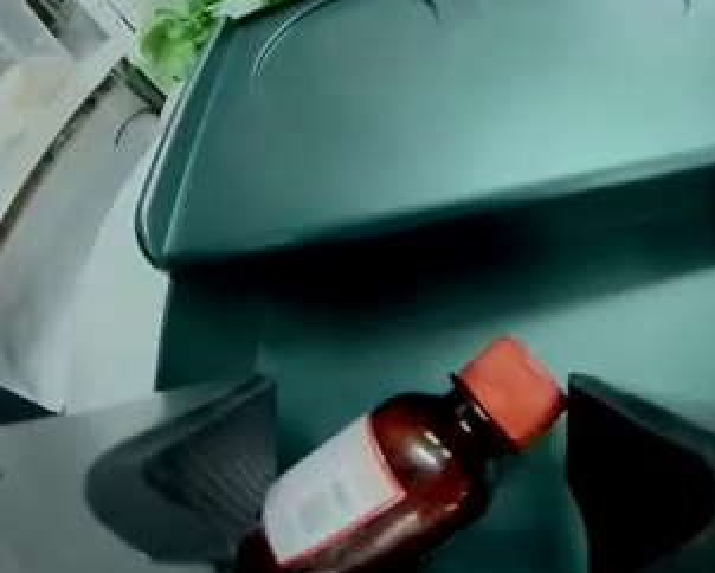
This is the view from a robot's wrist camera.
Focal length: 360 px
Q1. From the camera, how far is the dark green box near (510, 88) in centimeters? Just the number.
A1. 8.7

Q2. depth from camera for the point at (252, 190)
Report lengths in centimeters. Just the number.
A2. 11.3

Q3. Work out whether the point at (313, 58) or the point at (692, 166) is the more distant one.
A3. point at (313, 58)

